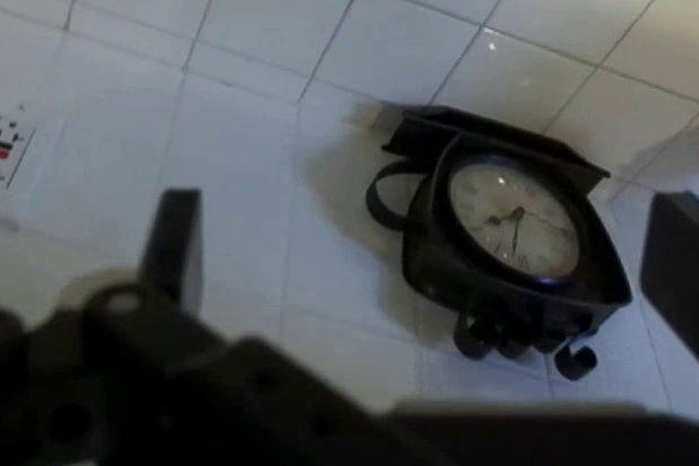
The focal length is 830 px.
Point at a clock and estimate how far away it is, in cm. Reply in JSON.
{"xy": [510, 257], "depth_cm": 65.1}
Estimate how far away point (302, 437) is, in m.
0.083
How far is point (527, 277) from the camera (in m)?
0.631
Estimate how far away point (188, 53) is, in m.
0.745
